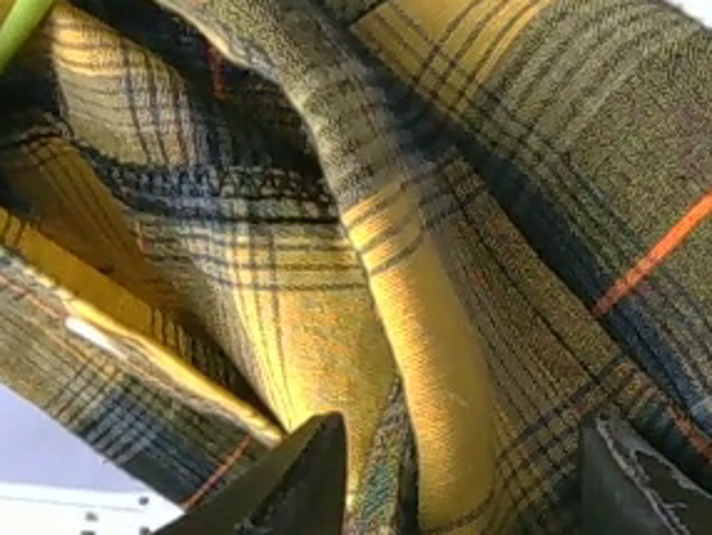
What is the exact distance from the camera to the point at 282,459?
129mm

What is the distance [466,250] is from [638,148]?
31 mm

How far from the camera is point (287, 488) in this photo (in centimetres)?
11.4

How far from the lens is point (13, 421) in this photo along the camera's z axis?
780 mm

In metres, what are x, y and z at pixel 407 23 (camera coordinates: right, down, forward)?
(0.009, -0.041, 0.166)

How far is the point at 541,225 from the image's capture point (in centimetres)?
15.3

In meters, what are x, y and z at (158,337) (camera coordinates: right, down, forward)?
(-0.041, 0.015, 0.211)

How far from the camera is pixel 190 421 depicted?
276 mm

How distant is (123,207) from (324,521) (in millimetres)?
98

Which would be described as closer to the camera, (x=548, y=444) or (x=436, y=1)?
(x=548, y=444)

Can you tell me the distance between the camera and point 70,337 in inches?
10.57

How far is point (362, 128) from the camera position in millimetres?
135

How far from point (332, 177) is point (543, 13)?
50mm

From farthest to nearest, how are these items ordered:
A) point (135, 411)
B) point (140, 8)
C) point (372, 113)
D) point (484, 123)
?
point (135, 411) → point (140, 8) → point (484, 123) → point (372, 113)

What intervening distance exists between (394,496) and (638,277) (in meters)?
0.048

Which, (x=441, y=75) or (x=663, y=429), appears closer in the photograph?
(x=663, y=429)

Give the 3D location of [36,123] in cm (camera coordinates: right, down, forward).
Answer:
(-7.0, -3.2, 22.7)

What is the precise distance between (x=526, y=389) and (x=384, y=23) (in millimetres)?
67

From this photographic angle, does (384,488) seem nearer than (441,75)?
Yes

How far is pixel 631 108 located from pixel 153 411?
17.4 cm

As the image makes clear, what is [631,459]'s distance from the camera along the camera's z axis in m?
0.122

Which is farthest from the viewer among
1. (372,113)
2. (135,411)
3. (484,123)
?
(135,411)

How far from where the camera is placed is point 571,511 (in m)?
0.143
